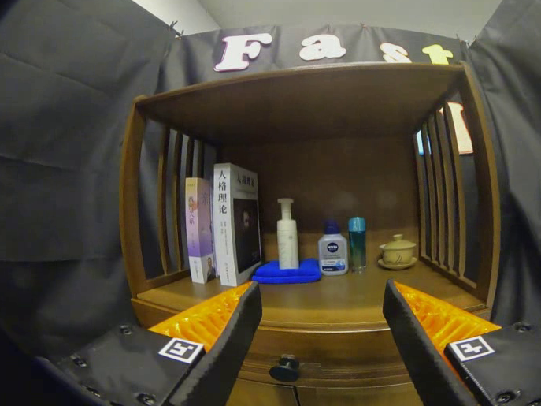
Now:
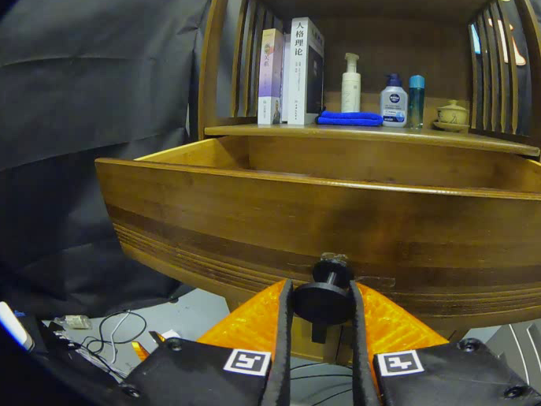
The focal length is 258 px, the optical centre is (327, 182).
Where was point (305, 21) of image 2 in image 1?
[227, 168]
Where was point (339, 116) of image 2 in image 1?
[274, 274]
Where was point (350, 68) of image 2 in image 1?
[285, 215]
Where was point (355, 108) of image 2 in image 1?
[292, 260]
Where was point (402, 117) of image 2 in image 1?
[343, 265]
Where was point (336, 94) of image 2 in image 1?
[274, 242]
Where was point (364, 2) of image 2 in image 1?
[296, 128]
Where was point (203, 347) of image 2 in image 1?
on the gripper
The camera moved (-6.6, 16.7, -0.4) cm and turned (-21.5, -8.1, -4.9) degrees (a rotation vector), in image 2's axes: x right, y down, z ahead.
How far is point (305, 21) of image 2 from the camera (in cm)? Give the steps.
In image 1: (227, 168)
Lens distortion: too large to triangulate
Depth ≈ 43.1 cm
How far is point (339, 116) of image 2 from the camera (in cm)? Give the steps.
In image 1: (274, 274)
Lens distortion: too large to triangulate
Depth ≈ 51.9 cm
